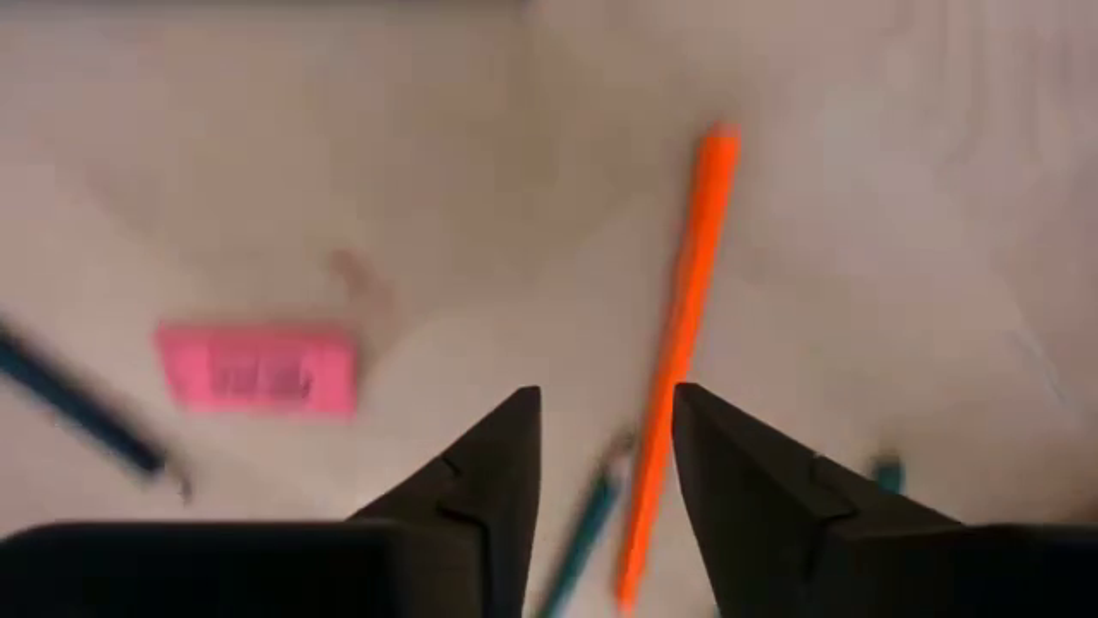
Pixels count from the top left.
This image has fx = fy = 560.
(1) What would a ruler say the pink eraser is, lengthwise? Give it in millimetres.
Solution: About 51 mm
(2) How far away does the pink eraser sit from the point where this was shot? Give it in millimetres.
Solution: About 148 mm
(3) What's the distance to the orange stick from the camera position? Give it in millimetres.
Solution: About 154 mm
